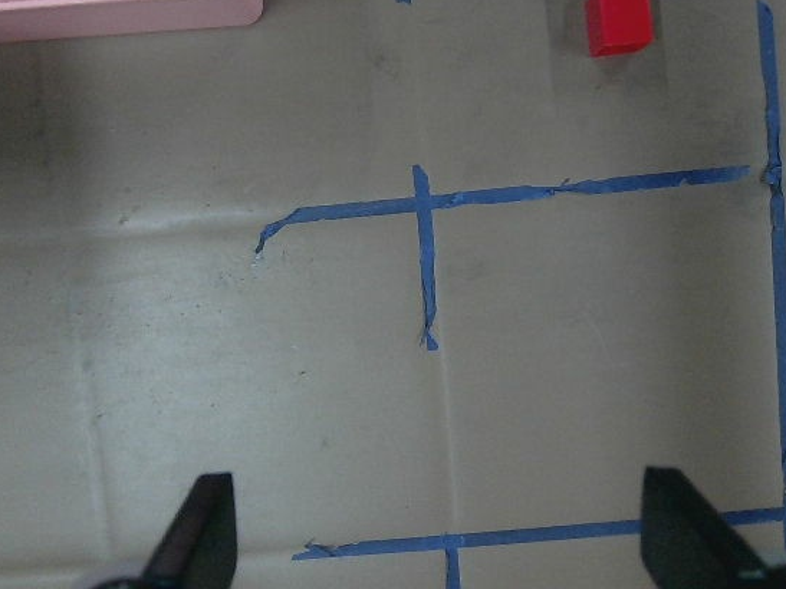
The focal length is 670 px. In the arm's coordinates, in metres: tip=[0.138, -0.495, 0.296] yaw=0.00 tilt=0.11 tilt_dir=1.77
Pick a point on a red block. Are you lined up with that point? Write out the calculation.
Red block: at (620, 6)
Where the gripper would land: (414, 325)
Offset right in the image: about 0.131 m
Offset up in the image: about 0.201 m
Image right, in the arm's axes = (cos(yaw), sin(yaw)) = (cos(0.00), sin(0.00)) = (1.000, 0.000)
Image up, in the arm's axes = (-sin(yaw), cos(yaw)) = (0.000, 1.000)
Move = offset right * image right + offset up * image up = 0.131 * (1.000, 0.000) + 0.201 * (0.000, 1.000) = (0.131, 0.201) m
New position = tip + move = (0.138, -0.495) + (0.131, 0.201) = (0.269, -0.294) m
Length of the move = sqrt(0.131^2 + 0.201^2) = 0.240 m
Lined up (within 0.02 m)? 0.240 >= 0.02, so no
